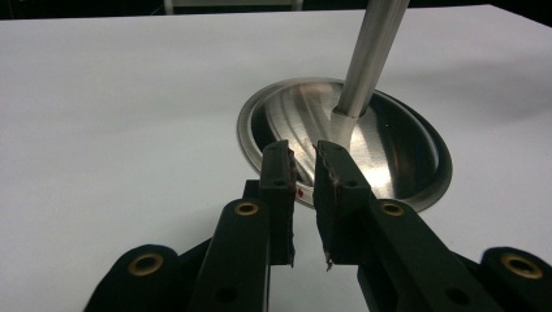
In camera coordinates, the tall pole located at (374, 52) has a depth of 150 millimetres.
From the camera's viewpoint, the closer of the spot at pixel (267, 60) and the spot at pixel (303, 150) is the spot at pixel (303, 150).
The straight-line distance between the spot at pixel (303, 150) and the tall pole located at (374, 52) is 67 millimetres.
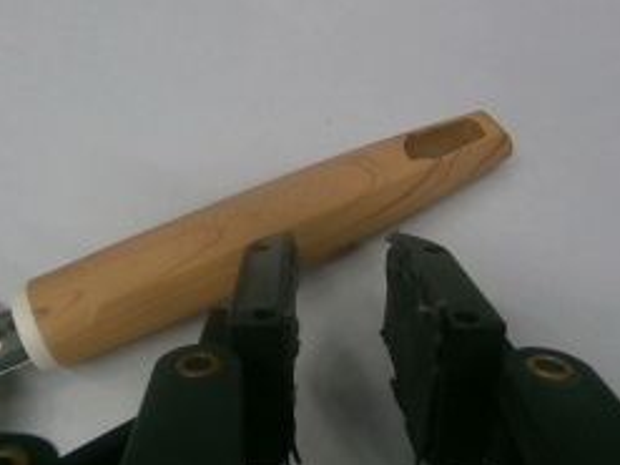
In camera coordinates, the measuring spoon located at (171, 257) has a depth of 114 millimetres.
From the camera's viewpoint, the closer of the spot at pixel (202, 8) and the spot at pixel (156, 237) is the spot at pixel (156, 237).
The straight-line distance between the spot at pixel (563, 124) and the spot at pixel (184, 415) is 140 millimetres.
